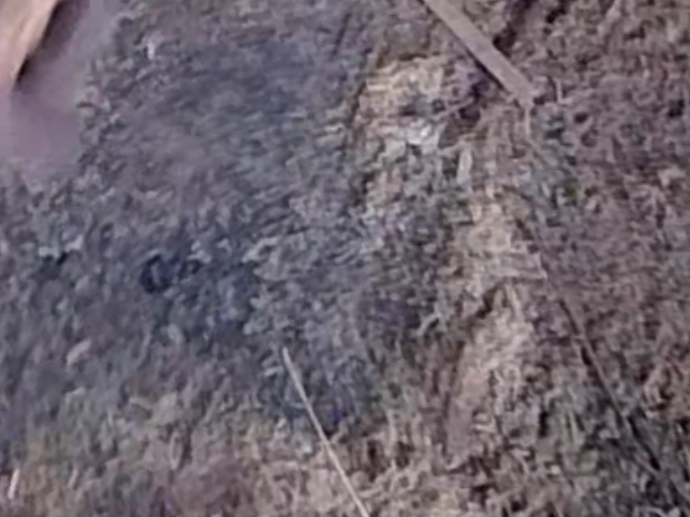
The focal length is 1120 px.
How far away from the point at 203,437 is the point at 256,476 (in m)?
0.044

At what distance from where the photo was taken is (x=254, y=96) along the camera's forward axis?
788 mm

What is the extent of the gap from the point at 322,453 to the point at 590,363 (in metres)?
0.188

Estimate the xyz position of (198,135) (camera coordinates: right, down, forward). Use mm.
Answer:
(-103, -87, 784)

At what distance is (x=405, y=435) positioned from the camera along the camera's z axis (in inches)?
29.63

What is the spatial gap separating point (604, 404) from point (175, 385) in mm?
286

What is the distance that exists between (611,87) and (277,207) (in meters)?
0.250

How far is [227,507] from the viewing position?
736mm

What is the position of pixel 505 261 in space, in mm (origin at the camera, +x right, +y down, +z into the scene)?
(109, 1, 771)

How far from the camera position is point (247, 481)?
742mm

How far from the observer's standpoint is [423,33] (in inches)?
31.26

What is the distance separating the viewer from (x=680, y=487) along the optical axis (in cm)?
75.1

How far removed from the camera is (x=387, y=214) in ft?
2.550

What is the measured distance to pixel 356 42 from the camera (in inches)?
31.10

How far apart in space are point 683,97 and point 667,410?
21.6cm

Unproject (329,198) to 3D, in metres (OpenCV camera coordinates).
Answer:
(-0.011, -0.042, 0.779)

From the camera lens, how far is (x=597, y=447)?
754 mm

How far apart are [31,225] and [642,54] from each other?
0.444m
